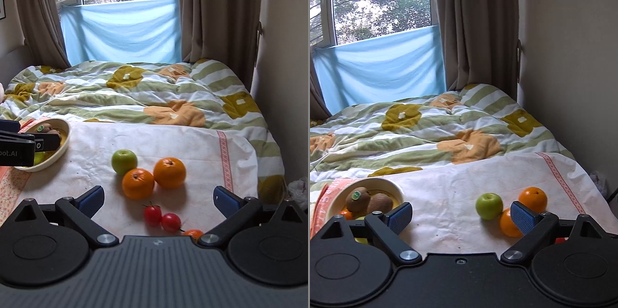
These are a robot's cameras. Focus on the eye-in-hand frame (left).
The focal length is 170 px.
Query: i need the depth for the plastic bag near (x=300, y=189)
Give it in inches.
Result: Measured from the camera, the plastic bag near (x=300, y=189) is 21.9 inches away.
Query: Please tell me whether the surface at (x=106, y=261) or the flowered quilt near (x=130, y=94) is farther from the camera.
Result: Between the flowered quilt near (x=130, y=94) and the surface at (x=106, y=261), the one that lies farther from the camera is the flowered quilt near (x=130, y=94).
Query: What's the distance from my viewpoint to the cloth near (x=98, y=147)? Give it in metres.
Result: From where the picture was taken, the cloth near (x=98, y=147) is about 0.418 metres away.
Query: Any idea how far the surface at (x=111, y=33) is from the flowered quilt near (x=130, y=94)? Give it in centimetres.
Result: The 3D distance between the surface at (x=111, y=33) and the flowered quilt near (x=130, y=94) comes to 88.7 centimetres.
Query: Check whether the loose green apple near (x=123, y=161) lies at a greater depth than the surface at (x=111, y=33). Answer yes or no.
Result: no
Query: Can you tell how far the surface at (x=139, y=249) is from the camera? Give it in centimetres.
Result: The surface at (x=139, y=249) has a depth from the camera of 5.3 centimetres.
